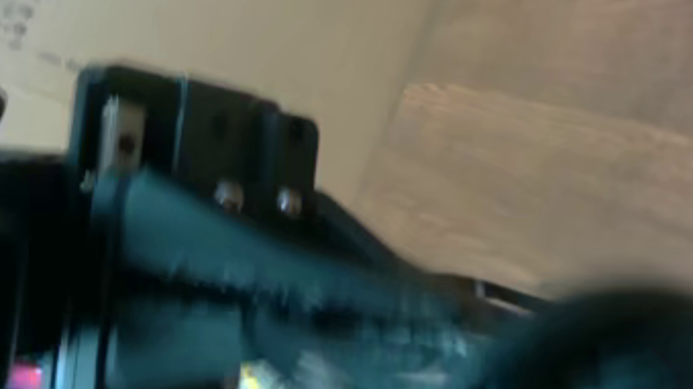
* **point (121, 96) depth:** 6.4 inches
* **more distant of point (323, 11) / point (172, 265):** point (323, 11)
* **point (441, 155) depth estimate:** 33.9 inches
